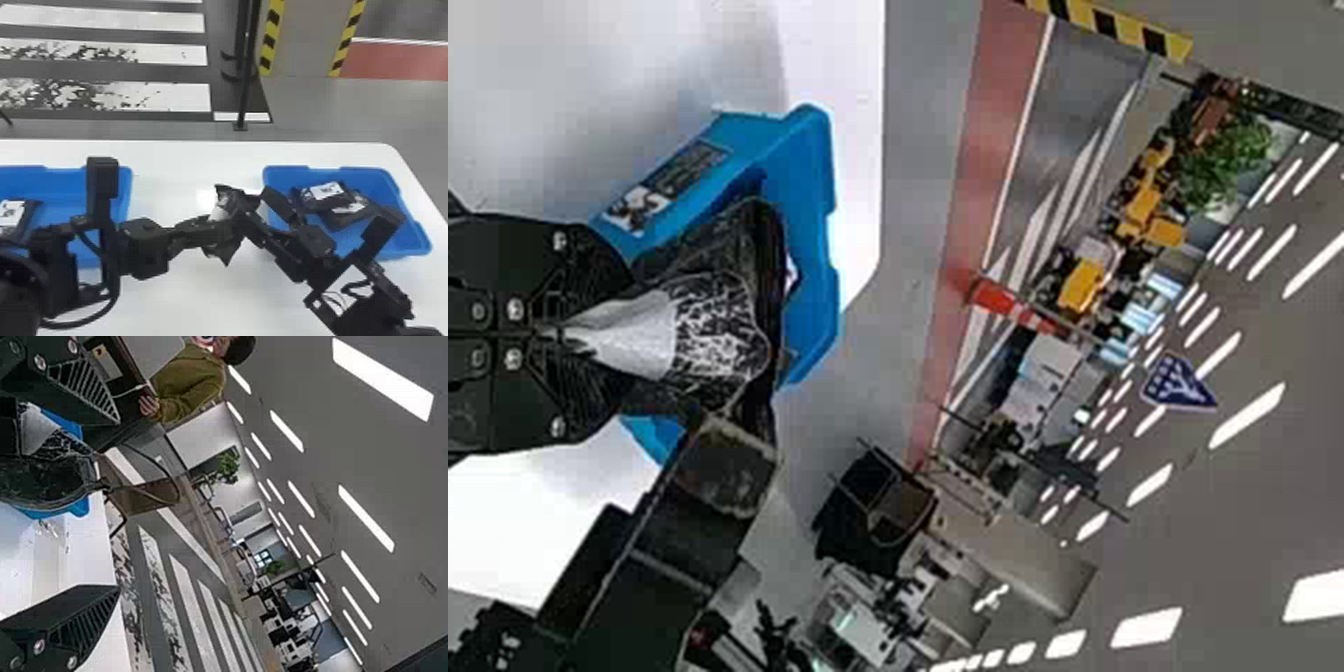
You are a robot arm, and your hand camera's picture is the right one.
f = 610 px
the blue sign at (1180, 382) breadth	39 cm
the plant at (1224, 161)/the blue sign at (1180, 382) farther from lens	the plant
